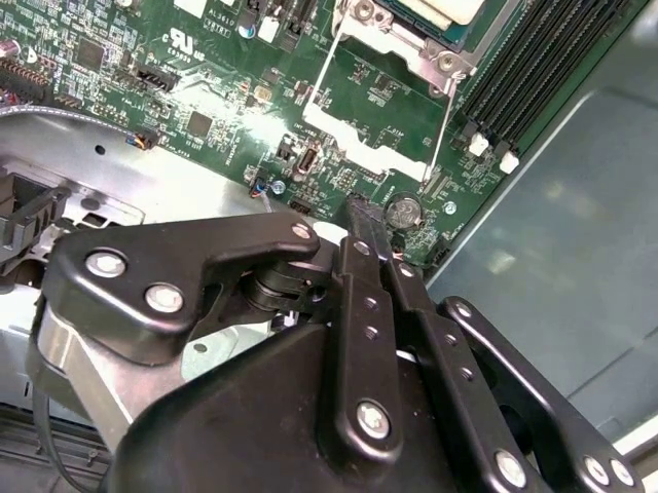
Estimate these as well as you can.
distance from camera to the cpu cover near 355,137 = 6.6 inches
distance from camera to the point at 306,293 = 4.6 inches
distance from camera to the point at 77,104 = 8.2 inches
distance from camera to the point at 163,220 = 10.2 inches
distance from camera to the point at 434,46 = 7.5 inches
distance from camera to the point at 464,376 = 3.4 inches
